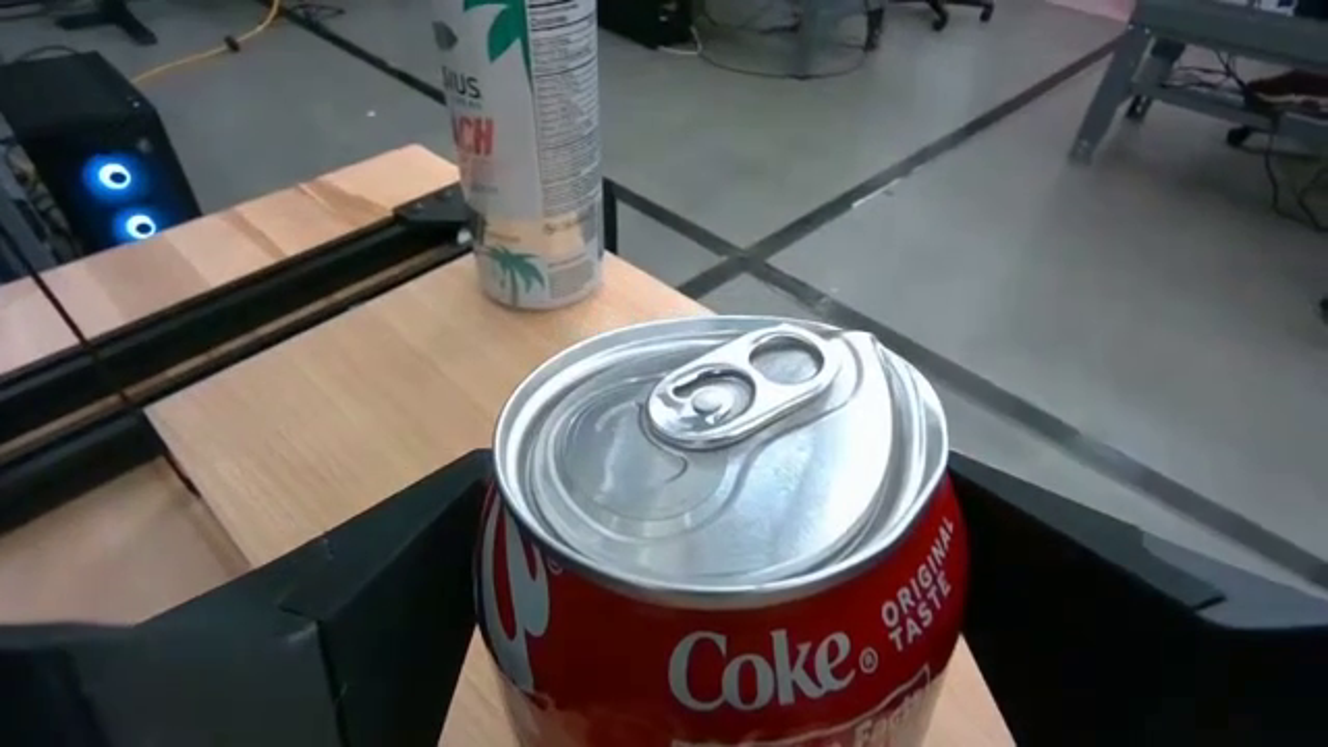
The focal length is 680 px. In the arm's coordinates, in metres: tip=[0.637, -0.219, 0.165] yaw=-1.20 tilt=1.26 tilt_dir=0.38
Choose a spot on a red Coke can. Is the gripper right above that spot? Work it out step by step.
Red Coke can: pixel (716, 445)
Where the gripper would land: (726, 484)
Error right in the image: about -0.004 m
Error up in the image: about -0.016 m, ignoring height (the point only appears above the landing spot because of the viewpoint)
Image right, in the arm's axes = (cos(yaw), sin(yaw)) = (cos(-1.20), sin(-1.20)) = (0.362, -0.932)
Image up, in the arm's axes = (-sin(yaw), cos(yaw)) = (0.932, 0.362)
Move = error right * image right + error up * image up = -0.004 * (0.362, -0.932) + (-0.016) * (0.932, 0.362) = (-0.016, -0.002) m
Goal = tip + move = (0.637, -0.219) + (-0.016, -0.002) = (0.621, -0.221) m
Distance to move = sqrt((-0.016)^2 + (-0.002)^2) = 0.016 m
Lined up (within 0.02 m)? 0.016 < 0.02, so yes
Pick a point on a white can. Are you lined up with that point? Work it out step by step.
White can: pixel (530, 146)
Where the gripper would land: (726, 484)
Error right in the image: about -0.059 m
Error up in the image: about 0.163 m
Image right, in the arm's axes = (cos(yaw), sin(yaw)) = (cos(-1.20), sin(-1.20)) = (0.362, -0.932)
Image up, in the arm's axes = (-sin(yaw), cos(yaw)) = (0.932, 0.362)
Move = error right * image right + error up * image up = -0.059 * (0.362, -0.932) + 0.163 * (0.932, 0.362) = (0.131, 0.114) m
Goal = tip + move = (0.637, -0.219) + (0.131, 0.114) = (0.768, -0.105) m
Distance to move = sqrt(0.131^2 + 0.114^2) = 0.174 m
Lined up (within 0.02 m)? 0.174 >= 0.02, so no
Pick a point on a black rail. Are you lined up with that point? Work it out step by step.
Black rail: pixel (231, 312)
Where the gripper would land: (726, 484)
Error right in the image: about -0.228 m
Error up in the image: about 0.205 m
Image right, in the arm's axes = (cos(yaw), sin(yaw)) = (cos(-1.20), sin(-1.20)) = (0.362, -0.932)
Image up, in the arm's axes = (-sin(yaw), cos(yaw)) = (0.932, 0.362)
Move = error right * image right + error up * image up = -0.228 * (0.362, -0.932) + 0.205 * (0.932, 0.362) = (0.109, 0.287) m
Goal = tip + move = (0.637, -0.219) + (0.109, 0.287) = (0.746, 0.068) m
Distance to move = sqrt(0.109^2 + 0.287^2) = 0.307 m
Lined up (within 0.02 m)? 0.307 >= 0.02, so no
